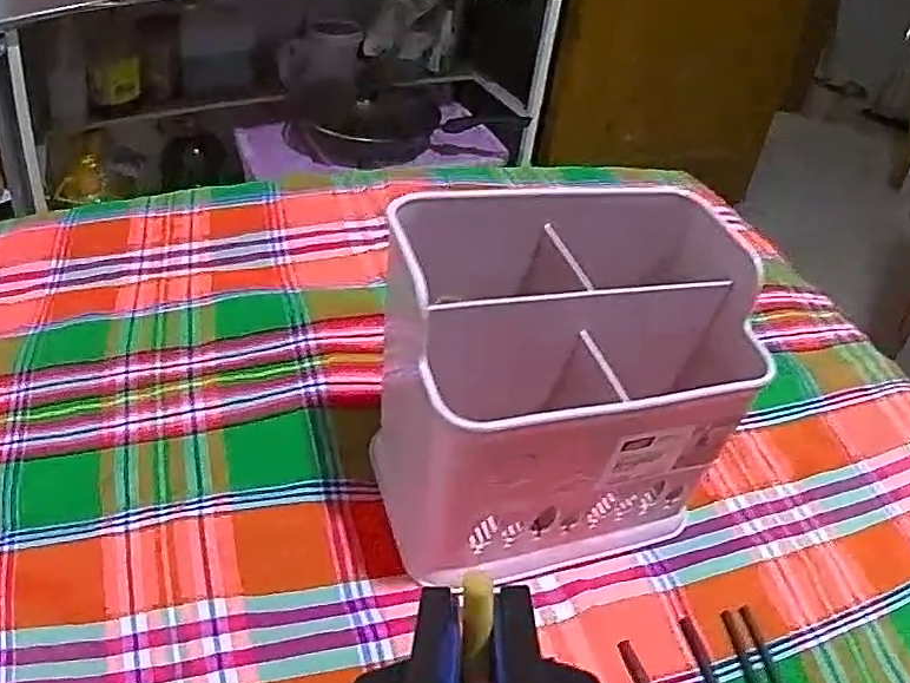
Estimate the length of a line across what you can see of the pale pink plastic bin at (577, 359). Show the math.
Physical size ≈ 17.0 cm
Edge pixels: (569, 187), (575, 562)
Size in the image = √((575 − 569)² + (562 − 187)²) = 375 px
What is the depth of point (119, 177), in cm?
140.8
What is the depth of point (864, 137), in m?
3.05
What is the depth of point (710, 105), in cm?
179.0
